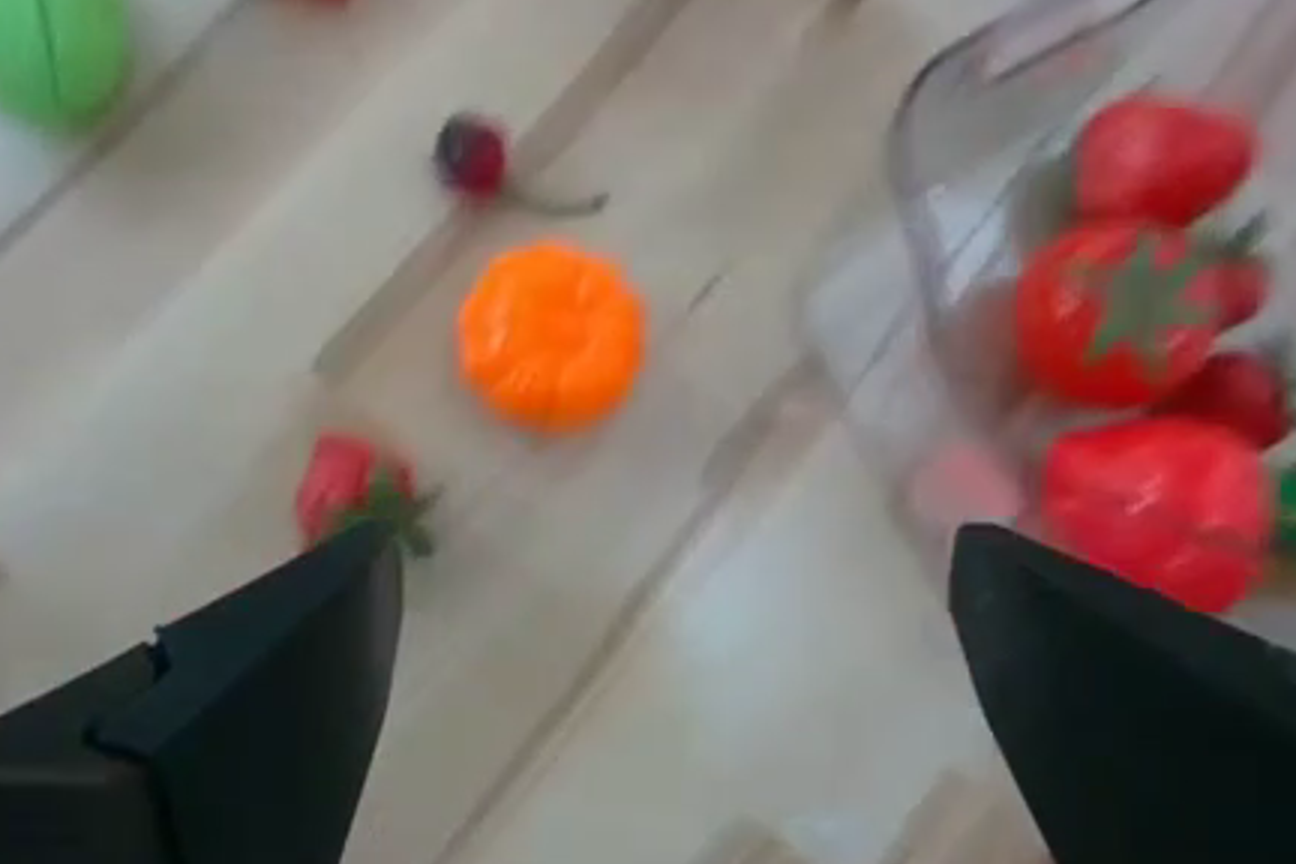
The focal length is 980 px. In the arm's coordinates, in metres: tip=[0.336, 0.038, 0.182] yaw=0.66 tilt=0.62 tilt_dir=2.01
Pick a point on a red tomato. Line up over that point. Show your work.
Red tomato: at (1114, 319)
Spot straight below the gripper: (534, 612)
Gap right in the image ≈ 0.153 m
Gap up in the image ≈ 0.077 m
Image right, in the arm's axes = (cos(yaw), sin(yaw)) = (cos(0.66), sin(0.66)) = (0.790, 0.613)
Image up, in the arm's axes = (-sin(yaw), cos(yaw)) = (-0.613, 0.790)
Move = gap right × image right + gap up × image up = 0.153 × (0.790, 0.613) + 0.077 × (-0.613, 0.790) = (0.074, 0.155) m
Target = tip + move = (0.336, 0.038) + (0.074, 0.155) = (0.410, 0.193) m
Distance to move = √(0.074² + 0.155²) = 0.172 m
Lined up before moving (within 0.02 m)? 0.172 ≥ 0.02, so no
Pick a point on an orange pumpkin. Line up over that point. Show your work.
Orange pumpkin: at (556, 310)
Spot straight below the gripper: (534, 612)
Gap right in the image ≈ 0.001 m
Gap up in the image ≈ 0.078 m
Image right, in the arm's axes = (cos(yaw), sin(yaw)) = (cos(0.66), sin(0.66)) = (0.790, 0.613)
Image up, in the arm's axes = (-sin(yaw), cos(yaw)) = (-0.613, 0.790)
Move = gap right × image right + gap up × image up = 0.001 × (0.790, 0.613) + 0.078 × (-0.613, 0.790) = (-0.047, 0.062) m
Target = tip + move = (0.336, 0.038) + (-0.047, 0.062) = (0.289, 0.100) m
Distance to move = √((-0.047)² + 0.062²) = 0.078 m
Lined up before moving (within 0.02 m)? 0.078 ≥ 0.02, so no
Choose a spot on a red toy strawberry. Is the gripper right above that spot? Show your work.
Red toy strawberry: at (355, 487)
Spot straight below the gripper: (534, 612)
Gap right in the image ≈ -0.049 m
Gap up in the image ≈ 0.031 m
Image right, in the arm's axes = (cos(yaw), sin(yaw)) = (cos(0.66), sin(0.66)) = (0.790, 0.613)
Image up, in the arm's axes = (-sin(yaw), cos(yaw)) = (-0.613, 0.790)
Move = gap right × image right + gap up × image up = -0.049 × (0.790, 0.613) + 0.031 × (-0.613, 0.790) = (-0.058, -0.006) m
Target = tip + move = (0.336, 0.038) + (-0.058, -0.006) = (0.278, 0.032) m
Distance to move = √((-0.058)² + (-0.006)²) = 0.058 m
Lined up (within 0.02 m)? 0.058 ≥ 0.02, so no
